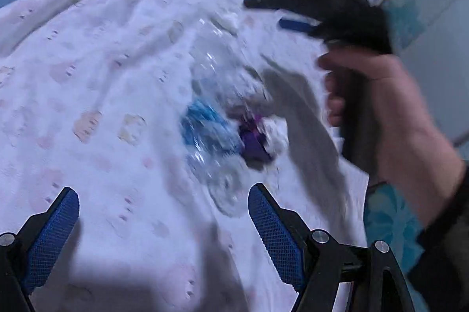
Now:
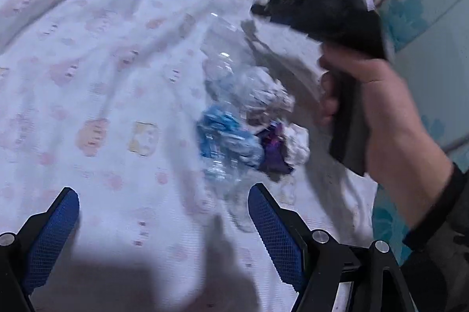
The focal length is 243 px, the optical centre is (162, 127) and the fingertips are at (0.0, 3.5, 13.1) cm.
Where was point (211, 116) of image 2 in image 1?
[193, 108]
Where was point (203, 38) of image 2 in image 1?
[192, 43]
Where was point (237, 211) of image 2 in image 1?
[217, 194]
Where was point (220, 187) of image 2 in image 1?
[201, 172]
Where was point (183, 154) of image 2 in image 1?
[168, 142]
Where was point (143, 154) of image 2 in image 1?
[132, 142]
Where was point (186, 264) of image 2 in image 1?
[169, 241]
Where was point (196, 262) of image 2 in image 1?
[178, 240]
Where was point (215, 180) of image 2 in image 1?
[197, 165]
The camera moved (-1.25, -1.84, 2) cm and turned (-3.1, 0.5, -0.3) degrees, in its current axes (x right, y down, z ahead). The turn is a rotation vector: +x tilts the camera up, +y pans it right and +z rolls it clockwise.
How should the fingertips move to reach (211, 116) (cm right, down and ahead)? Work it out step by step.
In image 1: (193, 108)
Lens distortion: small
Without the rotation = (193, 108) rotated by (3.1, -0.5, 0.3) degrees = (191, 95)
Disparity in y = 95 - 116 = -21 px
Pixels from centre = 95 - 127 = -32 px
Depth = (focal length * move down - pixels from centre * move ahead) / disparity = (243 * (-1.84) - (-32) * 2) / (-21) = (-447.12 - (-64)) / (-21) = -383.12 / (-21) = 18.2 cm
Right of the camera: about 3.8 cm
Down from the camera: about -0.9 cm
Offset = (right, down, depth) - fingertips = (3.8, -0.9, 18.2) - (0.0, 3.5, 13.1) = (3.8, -4.4, 5.1) cm
Between the fingers? no
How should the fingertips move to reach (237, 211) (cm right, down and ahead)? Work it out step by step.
In image 1: (217, 194)
Lens distortion: too large to triangulate
Depth: about 16.7 cm
Right of the camera: about 5.6 cm
Down from the camera: about 6.2 cm
Offset = (right, down, depth) - fingertips = (5.6, 6.2, 16.7) - (0.0, 3.5, 13.1) = (5.6, 2.7, 3.6) cm
Between the fingers? no
